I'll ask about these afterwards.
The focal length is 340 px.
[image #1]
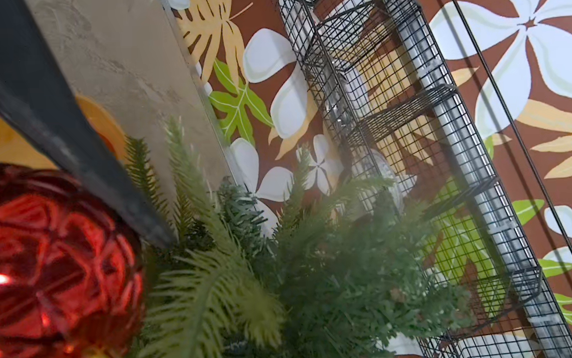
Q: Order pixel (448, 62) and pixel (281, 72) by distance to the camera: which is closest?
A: Pixel (448, 62).
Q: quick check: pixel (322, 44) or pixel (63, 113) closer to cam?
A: Pixel (63, 113).
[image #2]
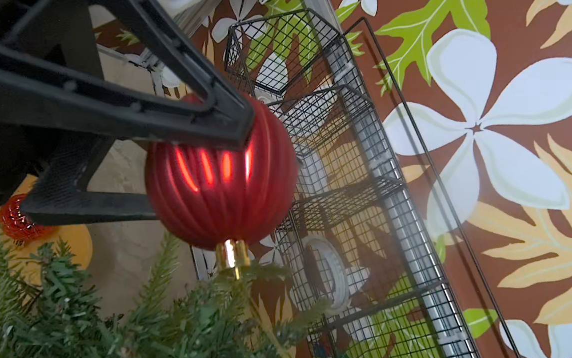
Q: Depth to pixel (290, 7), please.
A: 58.6 cm.
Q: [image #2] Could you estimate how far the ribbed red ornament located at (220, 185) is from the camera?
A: 10.9 cm.
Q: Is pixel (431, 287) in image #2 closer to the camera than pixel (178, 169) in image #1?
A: No.
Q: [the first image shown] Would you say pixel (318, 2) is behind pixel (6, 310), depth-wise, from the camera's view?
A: Yes.
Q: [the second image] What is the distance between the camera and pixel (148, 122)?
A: 9.6 cm.
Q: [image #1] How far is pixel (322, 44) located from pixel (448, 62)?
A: 19.5 cm.
